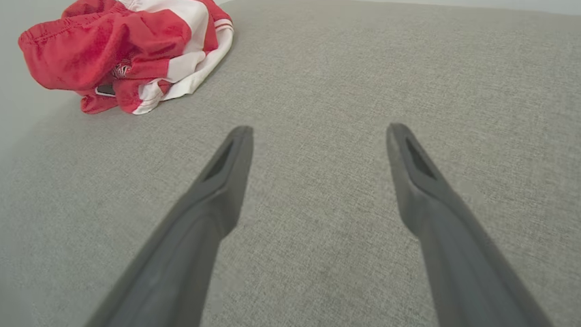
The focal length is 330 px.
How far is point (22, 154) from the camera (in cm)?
38.8
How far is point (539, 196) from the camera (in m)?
0.18
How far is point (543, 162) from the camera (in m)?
0.20
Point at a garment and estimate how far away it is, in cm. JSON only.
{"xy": [127, 42], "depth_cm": 33.0}
